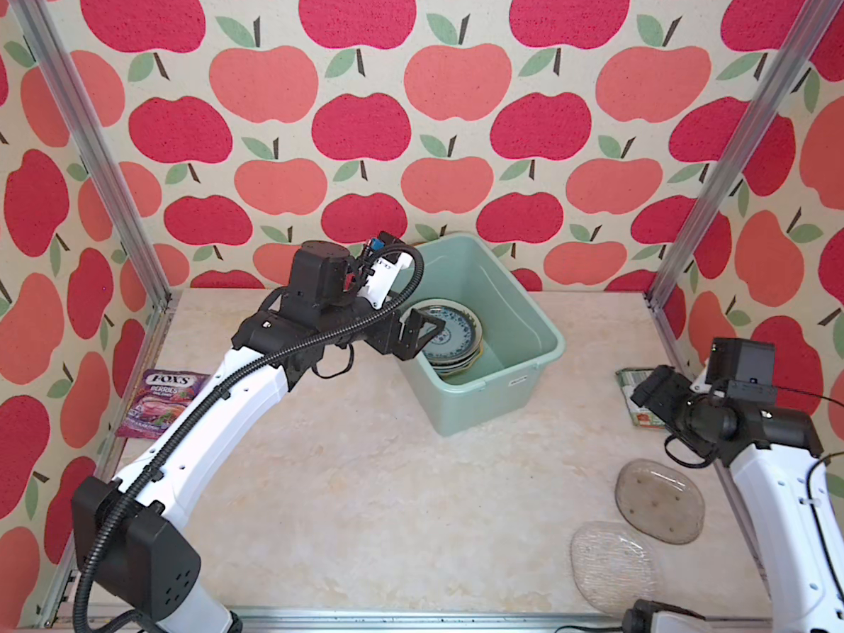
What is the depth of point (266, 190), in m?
1.069
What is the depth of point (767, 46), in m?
0.859
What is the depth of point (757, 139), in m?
0.940
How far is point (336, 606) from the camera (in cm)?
81.1
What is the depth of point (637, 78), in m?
0.908
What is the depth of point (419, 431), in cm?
100.4
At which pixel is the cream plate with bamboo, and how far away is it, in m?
(470, 362), 1.073 m
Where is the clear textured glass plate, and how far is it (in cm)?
(588, 553), 85.4 cm
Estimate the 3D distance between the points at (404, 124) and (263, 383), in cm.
66.0
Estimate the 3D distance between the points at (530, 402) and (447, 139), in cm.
53.8
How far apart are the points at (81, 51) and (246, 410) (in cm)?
74.7
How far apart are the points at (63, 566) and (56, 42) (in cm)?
86.9
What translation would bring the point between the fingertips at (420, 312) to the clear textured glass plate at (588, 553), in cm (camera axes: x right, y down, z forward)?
28.4, 39.0, 10.3
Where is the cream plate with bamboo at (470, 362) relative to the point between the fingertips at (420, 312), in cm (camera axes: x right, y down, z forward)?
12.8, 8.4, 32.2
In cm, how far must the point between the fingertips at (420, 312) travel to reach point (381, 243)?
14.6
